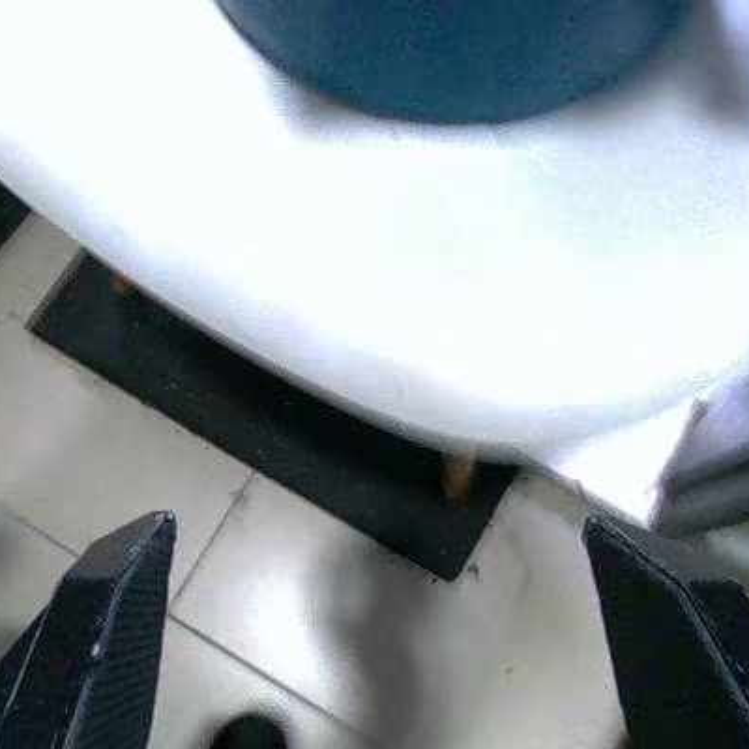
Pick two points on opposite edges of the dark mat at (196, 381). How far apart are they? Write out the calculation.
Physical size ≈ 42.9 cm
Opposite edges: (41, 304), (485, 525)
Size in the image = √((485 − 41)² + (525 − 304)²) = 496 px
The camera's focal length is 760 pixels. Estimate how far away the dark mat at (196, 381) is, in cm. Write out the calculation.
Distance = focal length × physical size ÷ size in the image = 760 × 42.9 ÷ 496 = 65.7 cm
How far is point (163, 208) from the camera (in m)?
0.253
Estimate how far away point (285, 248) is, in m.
0.247
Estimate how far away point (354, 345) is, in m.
0.237
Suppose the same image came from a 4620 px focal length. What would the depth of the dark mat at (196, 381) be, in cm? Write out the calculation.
Distance = focal length × physical size ÷ size in the image = 4620 × 42.9 ÷ 496 = 399.6 cm
